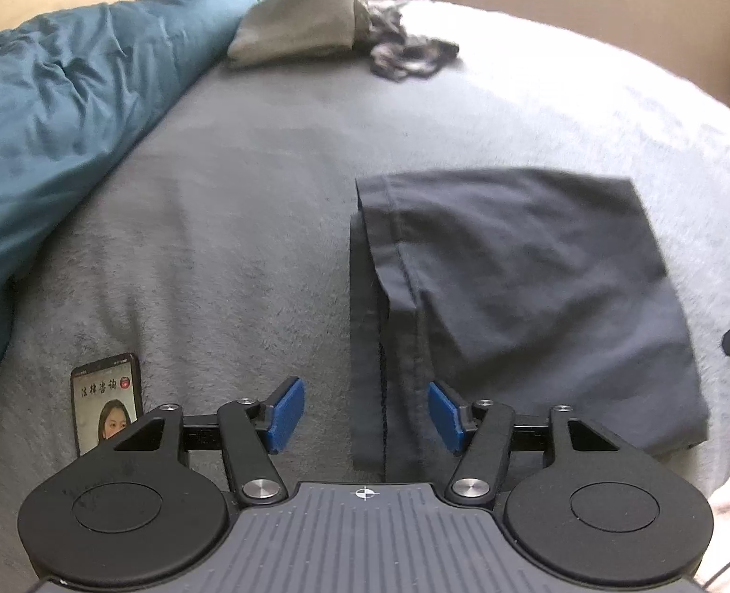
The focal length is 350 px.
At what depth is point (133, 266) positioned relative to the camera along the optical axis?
0.909 ft

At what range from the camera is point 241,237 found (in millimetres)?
284

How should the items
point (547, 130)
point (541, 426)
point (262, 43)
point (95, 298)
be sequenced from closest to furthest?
point (541, 426) < point (95, 298) < point (547, 130) < point (262, 43)

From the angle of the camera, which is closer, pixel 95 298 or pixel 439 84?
pixel 95 298

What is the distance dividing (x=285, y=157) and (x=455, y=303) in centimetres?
23.5

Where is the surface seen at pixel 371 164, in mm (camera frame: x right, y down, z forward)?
(6, -126, 321)

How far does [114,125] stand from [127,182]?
0.09 metres

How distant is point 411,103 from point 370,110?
0.05 meters

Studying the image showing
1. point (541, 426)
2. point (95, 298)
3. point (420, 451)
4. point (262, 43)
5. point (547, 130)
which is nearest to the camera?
point (541, 426)

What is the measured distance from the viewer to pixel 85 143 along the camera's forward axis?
293 millimetres

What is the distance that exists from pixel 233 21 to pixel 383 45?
30.0 centimetres

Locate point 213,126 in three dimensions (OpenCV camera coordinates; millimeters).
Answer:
(-191, -216, 379)

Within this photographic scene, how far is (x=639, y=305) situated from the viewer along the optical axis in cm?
21.5

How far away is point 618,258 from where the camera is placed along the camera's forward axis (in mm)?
233

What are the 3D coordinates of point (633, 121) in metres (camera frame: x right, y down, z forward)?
(0.411, -0.272, 0.372)

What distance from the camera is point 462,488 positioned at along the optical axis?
0.06 metres

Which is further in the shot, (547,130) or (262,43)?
(262,43)

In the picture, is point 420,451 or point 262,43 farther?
point 262,43

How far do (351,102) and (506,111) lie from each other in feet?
0.63

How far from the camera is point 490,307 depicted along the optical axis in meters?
0.21

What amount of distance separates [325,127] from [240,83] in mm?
215

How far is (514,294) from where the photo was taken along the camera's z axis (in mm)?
211

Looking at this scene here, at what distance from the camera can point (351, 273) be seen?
0.24 metres
